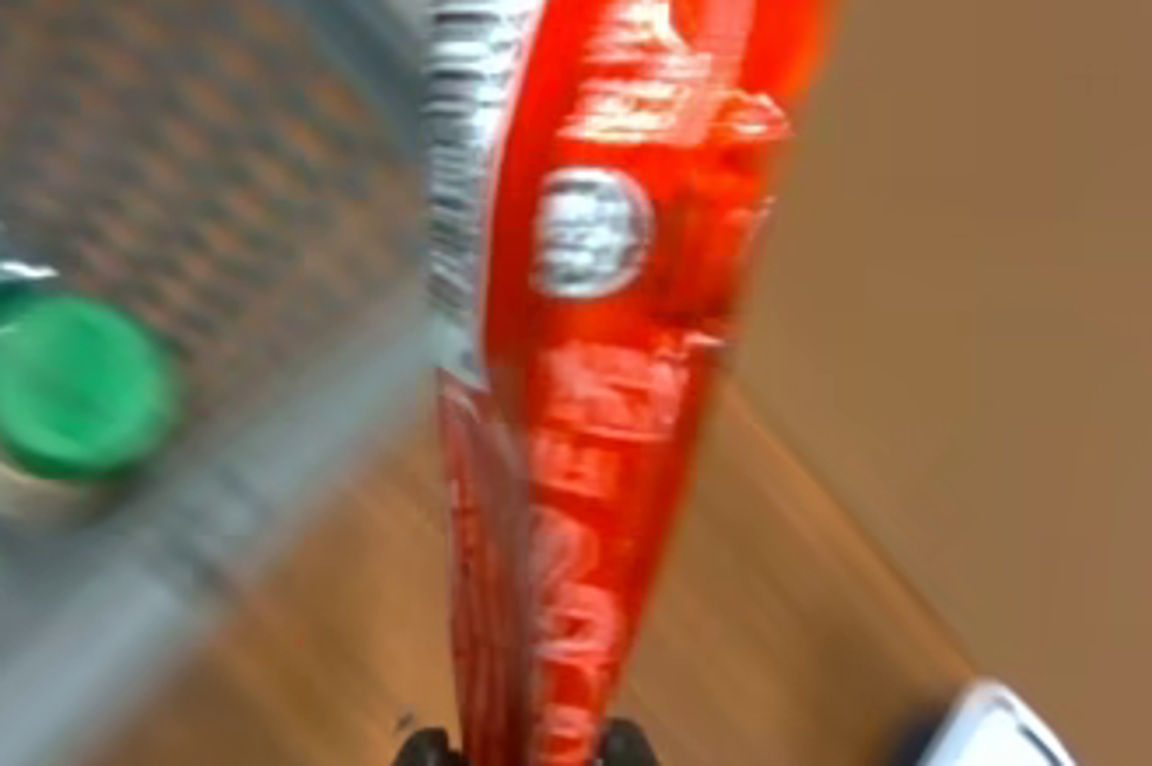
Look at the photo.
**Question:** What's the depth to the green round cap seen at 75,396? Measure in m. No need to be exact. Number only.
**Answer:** 0.41

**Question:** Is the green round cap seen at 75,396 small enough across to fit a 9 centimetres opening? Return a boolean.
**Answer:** True

